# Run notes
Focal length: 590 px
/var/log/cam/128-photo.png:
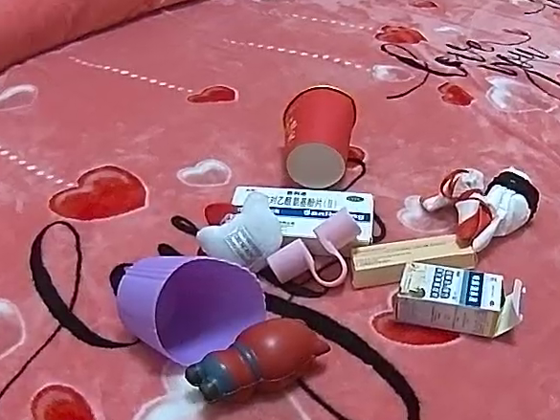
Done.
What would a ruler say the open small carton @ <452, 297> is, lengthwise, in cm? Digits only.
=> 8.2
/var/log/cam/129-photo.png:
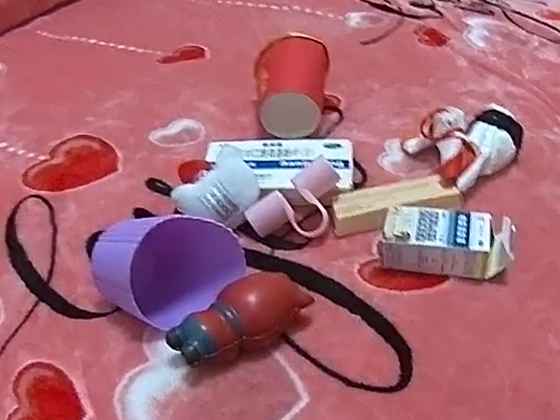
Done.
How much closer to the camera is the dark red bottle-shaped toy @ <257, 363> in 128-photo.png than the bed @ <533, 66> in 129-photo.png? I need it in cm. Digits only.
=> 28.1
